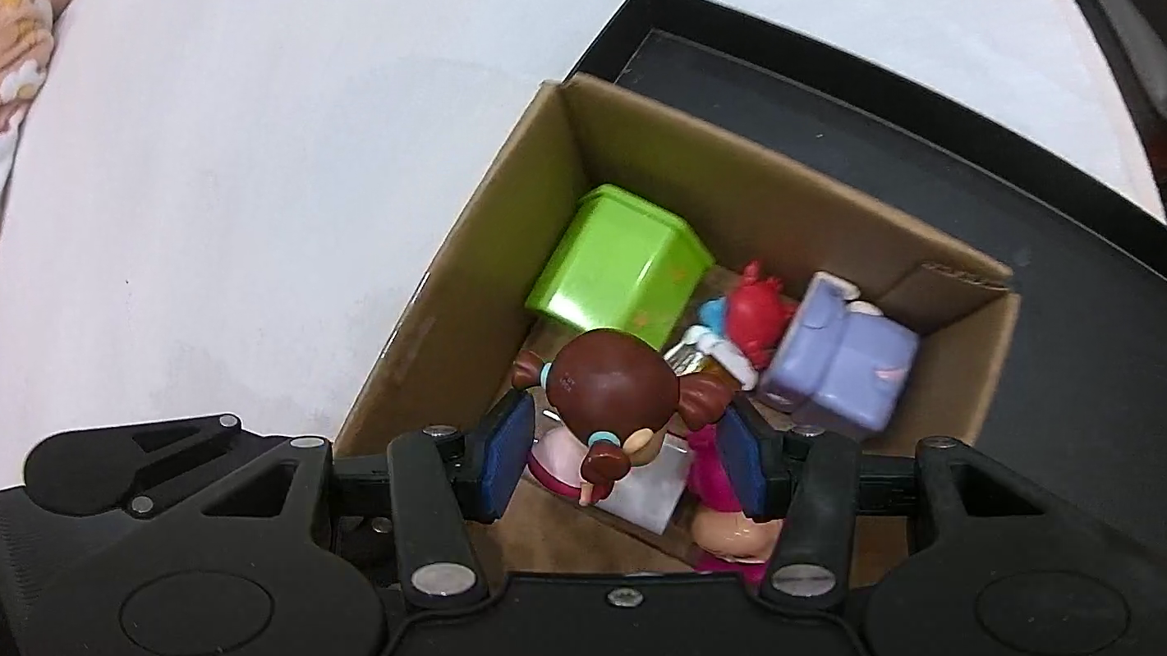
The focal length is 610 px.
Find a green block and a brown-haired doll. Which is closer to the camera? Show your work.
Green block: at (628, 264), depth ≈ 20.7 cm
Brown-haired doll: at (609, 387), depth ≈ 12.9 cm
Depths: 12.9 < 20.7
Closer to the camera: brown-haired doll
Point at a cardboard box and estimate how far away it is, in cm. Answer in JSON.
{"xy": [751, 201], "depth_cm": 19.4}
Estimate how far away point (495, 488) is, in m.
0.101
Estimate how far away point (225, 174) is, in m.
0.317
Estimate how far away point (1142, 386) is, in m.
0.217
